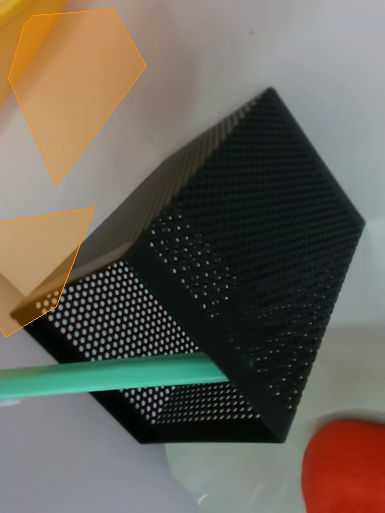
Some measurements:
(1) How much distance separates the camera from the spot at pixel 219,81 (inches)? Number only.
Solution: 7.7
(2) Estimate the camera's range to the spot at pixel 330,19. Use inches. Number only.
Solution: 6.5
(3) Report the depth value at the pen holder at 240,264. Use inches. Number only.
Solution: 5.7
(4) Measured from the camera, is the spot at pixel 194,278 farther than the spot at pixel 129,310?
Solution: no
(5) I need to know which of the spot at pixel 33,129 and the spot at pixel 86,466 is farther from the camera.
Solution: spot at pixel 86,466
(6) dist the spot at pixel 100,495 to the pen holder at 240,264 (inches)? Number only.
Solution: 13.0
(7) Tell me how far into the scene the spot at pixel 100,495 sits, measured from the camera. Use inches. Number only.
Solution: 15.8
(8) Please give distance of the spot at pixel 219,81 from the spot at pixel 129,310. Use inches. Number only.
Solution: 3.9
